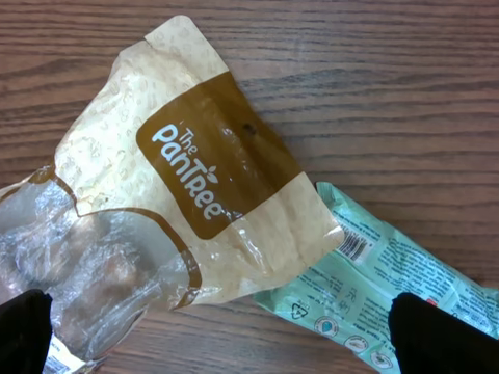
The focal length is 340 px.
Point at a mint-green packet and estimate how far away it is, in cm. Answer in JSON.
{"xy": [398, 281], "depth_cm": 17.9}
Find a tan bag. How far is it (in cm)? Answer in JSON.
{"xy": [201, 177], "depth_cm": 16.7}
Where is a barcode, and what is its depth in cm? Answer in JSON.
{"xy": [349, 244], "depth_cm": 18.1}
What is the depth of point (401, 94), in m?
0.19
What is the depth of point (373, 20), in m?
0.18
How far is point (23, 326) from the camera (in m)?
0.08
